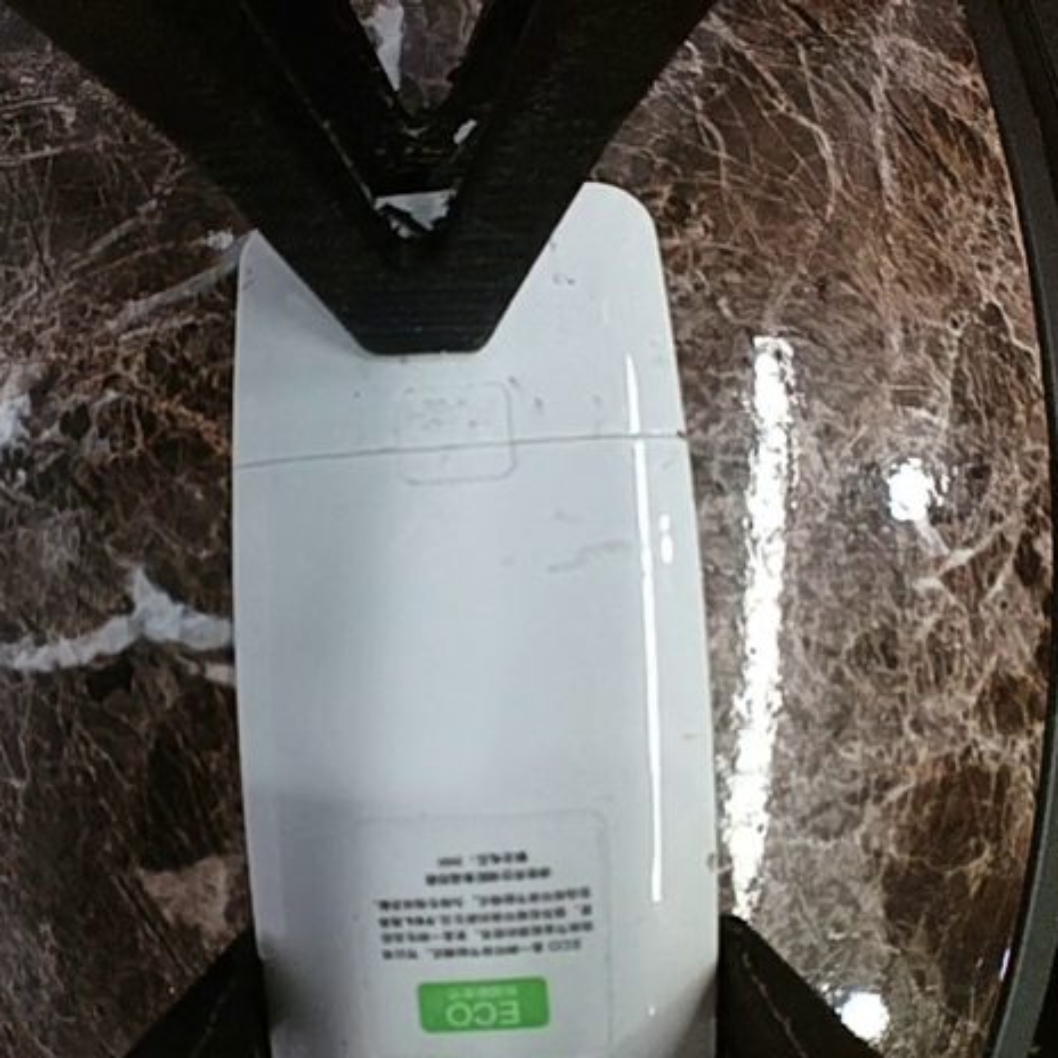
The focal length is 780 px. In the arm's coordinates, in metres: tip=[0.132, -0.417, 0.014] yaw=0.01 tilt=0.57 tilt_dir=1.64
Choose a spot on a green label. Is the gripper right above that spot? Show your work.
Green label: at (473, 1004)
Going straight down, the gripper lands at: (494, 964)
Offset right in the image ≈ -0.002 m
Offset up in the image ≈ 0.000 m
Image right, in the arm's axes = (cos(yaw), sin(yaw)) = (cos(0.01), sin(0.01)) = (1.000, 0.010)
Image up, in the arm's axes = (-sin(yaw), cos(yaw)) = (-0.010, 1.000)
Move = offset right × image right + offset up × image up = -0.002 × (1.000, 0.010) + 0.000 × (-0.010, 1.000) = (-0.002, 0.000) m
Target = tip + move = (0.132, -0.417) + (-0.002, 0.000) = (0.130, -0.417) m
Distance to move = √((-0.002)² + 0.000²) = 0.002 m
Lined up (within 0.02 m)? 0.002 < 0.02, so yes
